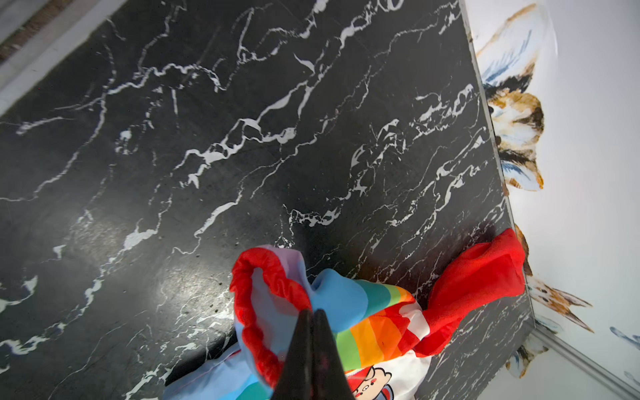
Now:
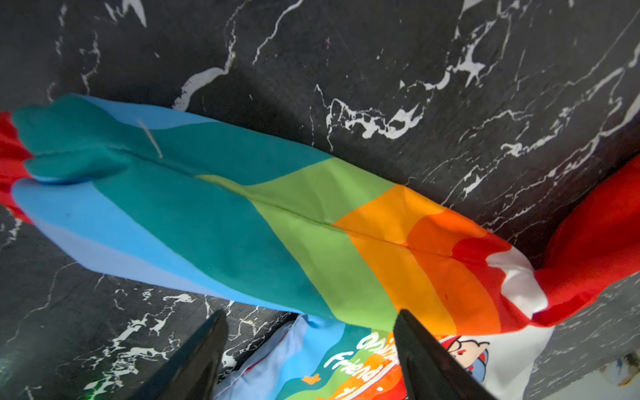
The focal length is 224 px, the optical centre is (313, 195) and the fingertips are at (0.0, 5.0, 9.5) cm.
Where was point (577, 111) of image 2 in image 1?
[419, 201]
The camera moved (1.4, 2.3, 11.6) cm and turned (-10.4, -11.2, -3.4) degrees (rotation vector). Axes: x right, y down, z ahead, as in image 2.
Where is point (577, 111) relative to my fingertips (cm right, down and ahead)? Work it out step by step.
In image 1: (419, 201)
Lens distortion: small
Without the rotation = (419, 201) rotated by (10.4, 11.2, 3.4) degrees = (481, 167)
Shift in x = 481 − 577 = -96 px
Pixels from centre = 481 − 313 = 168 px
Depth = (focal length × move right − pixels from centre × move ahead) / shift = (224 × 1.4 − 168 × 11.6) / (-96) = (313.6 − 1948.8) / (-96) = -1635.2 / (-96) = 17.0 cm
Right of the camera ≈ 20.2 cm
Down from the camera ≈ -6.0 cm
From the fingertips = (right, down, depth) − fingertips = (20.2, -6.0, 17.0) − (0.0, 5.0, 9.5) = (20.2, -11.0, 7.5) cm
Between the fingers? no
